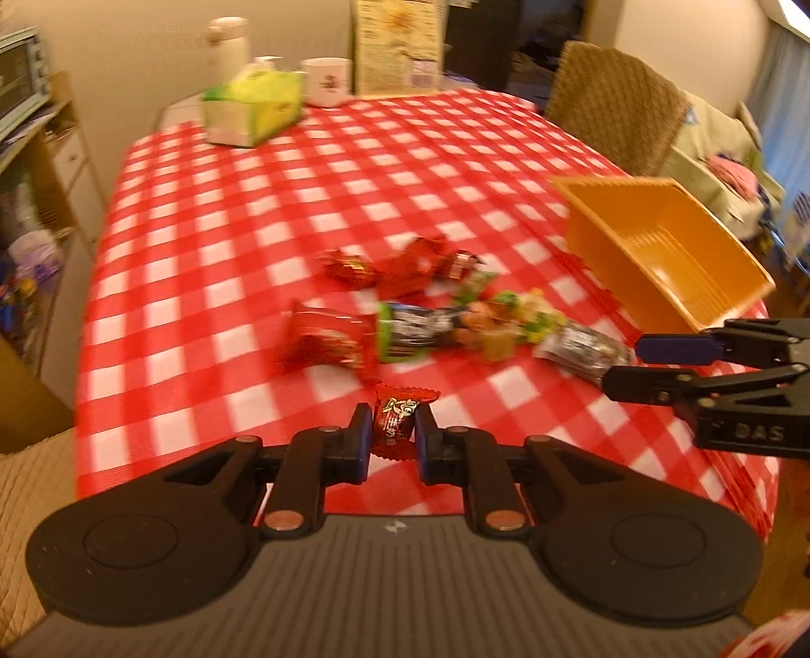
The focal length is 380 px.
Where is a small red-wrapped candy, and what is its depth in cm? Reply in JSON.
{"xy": [395, 407], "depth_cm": 13.6}
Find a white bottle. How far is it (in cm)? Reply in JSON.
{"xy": [226, 35], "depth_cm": 43.7}
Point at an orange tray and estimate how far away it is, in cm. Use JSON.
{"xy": [676, 268], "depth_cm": 37.8}
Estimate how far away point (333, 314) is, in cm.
24.4
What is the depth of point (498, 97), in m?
0.727
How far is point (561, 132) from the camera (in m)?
0.644
